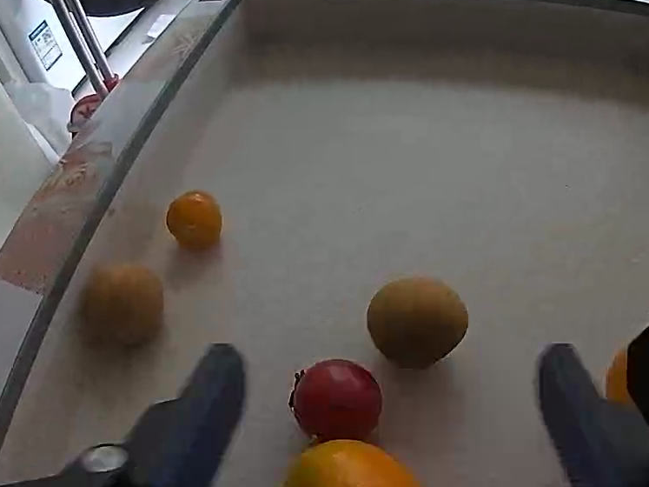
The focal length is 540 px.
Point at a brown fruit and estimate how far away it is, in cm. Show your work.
Position in the image: (416, 318)
Edges: (382, 286), (448, 352)
Span in the image = √((448 - 382)² + (352 - 286)²) = 93 px
Physical span ≈ 2.4 cm
Distance = focal length × physical span / span in the image = 540 × 2.4 / 93 = 13.9 cm
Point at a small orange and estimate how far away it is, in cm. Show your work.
Position in the image: (194, 216)
Edges: (194, 190), (194, 250)
Span in the image = 250 - 190 = 60 px
Physical span ≈ 2.1 cm
Distance = focal length × physical span / span in the image = 540 × 2.1 / 60 = 18.9 cm
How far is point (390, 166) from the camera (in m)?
0.203
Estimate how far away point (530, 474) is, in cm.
13.1
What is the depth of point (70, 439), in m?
0.140
